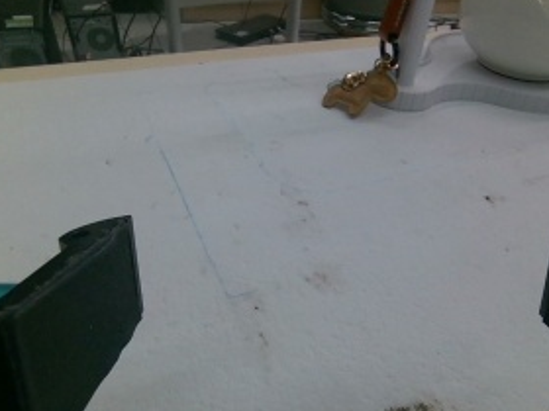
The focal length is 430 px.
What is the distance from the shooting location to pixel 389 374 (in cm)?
16.4

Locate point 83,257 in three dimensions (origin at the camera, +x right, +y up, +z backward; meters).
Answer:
(-0.032, -0.009, -0.073)

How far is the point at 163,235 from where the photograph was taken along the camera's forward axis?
0.718 ft

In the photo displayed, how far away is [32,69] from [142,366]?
0.350 meters

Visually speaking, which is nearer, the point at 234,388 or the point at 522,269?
the point at 234,388

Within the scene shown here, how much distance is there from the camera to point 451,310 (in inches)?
7.42

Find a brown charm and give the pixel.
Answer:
(357, 87)

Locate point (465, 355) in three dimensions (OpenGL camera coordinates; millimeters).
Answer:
(79, -62, -171)

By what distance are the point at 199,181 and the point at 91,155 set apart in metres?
0.073

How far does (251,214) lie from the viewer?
234 mm

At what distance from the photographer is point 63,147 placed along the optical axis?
0.905 feet

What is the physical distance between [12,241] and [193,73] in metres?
0.215

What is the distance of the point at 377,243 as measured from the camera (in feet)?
0.721

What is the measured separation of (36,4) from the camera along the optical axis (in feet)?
4.680

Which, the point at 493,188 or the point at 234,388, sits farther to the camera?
the point at 493,188

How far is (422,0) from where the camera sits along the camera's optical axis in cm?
30.3

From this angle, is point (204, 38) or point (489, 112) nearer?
point (489, 112)

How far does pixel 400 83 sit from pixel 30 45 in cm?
130.1
